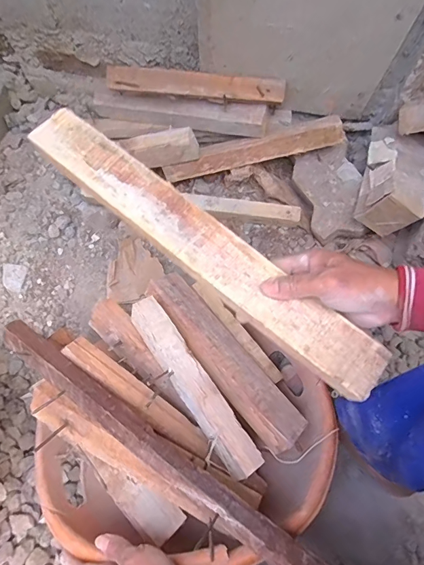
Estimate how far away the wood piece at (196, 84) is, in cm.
68.1
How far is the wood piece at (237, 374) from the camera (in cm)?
58.3
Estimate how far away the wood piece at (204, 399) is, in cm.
54.8
